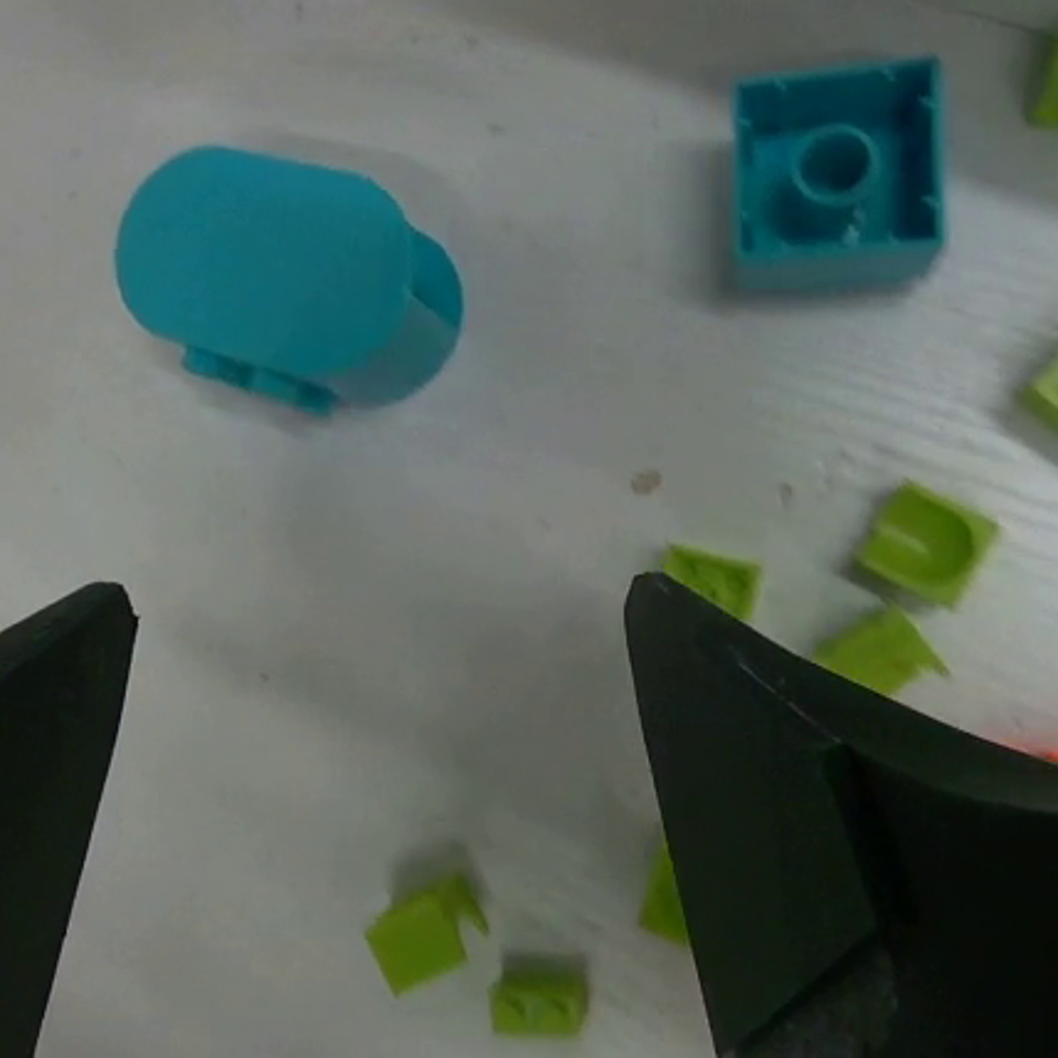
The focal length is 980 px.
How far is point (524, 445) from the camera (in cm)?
19.1
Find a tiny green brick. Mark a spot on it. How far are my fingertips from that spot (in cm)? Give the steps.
Where the fingertips would meet: at (377, 599), depth ≈ 14.9 cm
Tiny green brick: at (531, 1002), depth ≈ 17.3 cm
Forward = object depth - fingertip depth = 17.3 - 14.9 = 2.4 cm
Right of the fingertips ≈ 2.7 cm
Down from the fingertips ≈ 7.6 cm
Straight-line distance = √(forward² + right² + down²) = √(2.4² + 2.7² + 7.6²) = 8.4 cm
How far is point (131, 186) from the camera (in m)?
0.23
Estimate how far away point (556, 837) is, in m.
0.18
